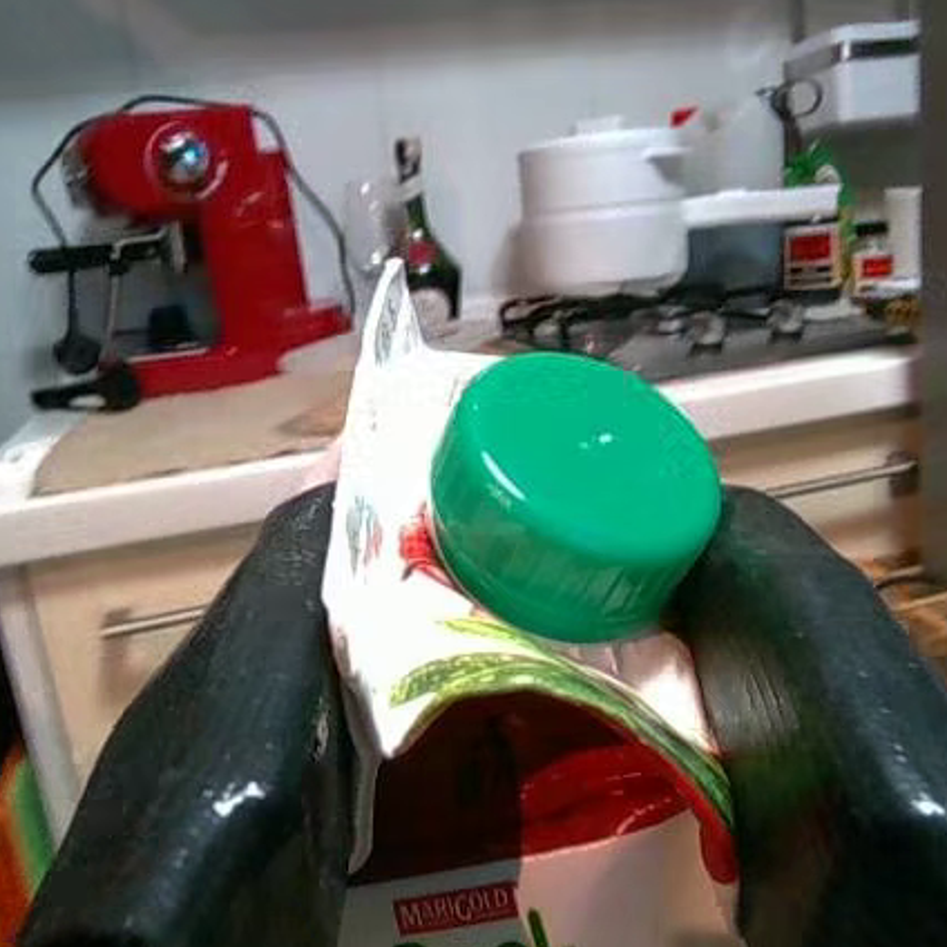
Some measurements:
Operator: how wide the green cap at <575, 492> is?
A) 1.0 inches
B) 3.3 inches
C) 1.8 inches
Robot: A
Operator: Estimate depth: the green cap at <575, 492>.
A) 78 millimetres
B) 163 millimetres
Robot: A
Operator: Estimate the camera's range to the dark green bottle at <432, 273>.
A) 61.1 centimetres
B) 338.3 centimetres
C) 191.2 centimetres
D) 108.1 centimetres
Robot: D
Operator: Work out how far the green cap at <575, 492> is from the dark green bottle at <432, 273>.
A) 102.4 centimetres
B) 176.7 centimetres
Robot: A
